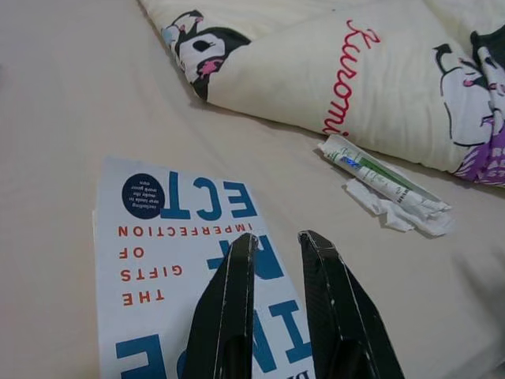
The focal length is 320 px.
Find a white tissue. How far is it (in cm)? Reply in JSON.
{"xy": [439, 224], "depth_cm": 33.6}
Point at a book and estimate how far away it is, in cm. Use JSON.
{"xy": [167, 223], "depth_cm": 24.9}
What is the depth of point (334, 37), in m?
0.378
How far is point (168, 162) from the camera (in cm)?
34.3
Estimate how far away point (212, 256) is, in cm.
25.3
